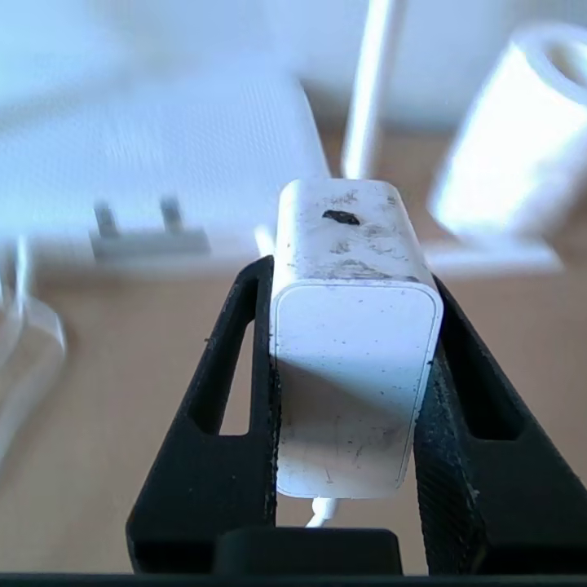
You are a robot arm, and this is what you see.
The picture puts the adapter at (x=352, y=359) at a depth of 9.8 cm.
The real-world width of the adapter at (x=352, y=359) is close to 3.0 cm.
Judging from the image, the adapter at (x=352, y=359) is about 7.2 cm long.
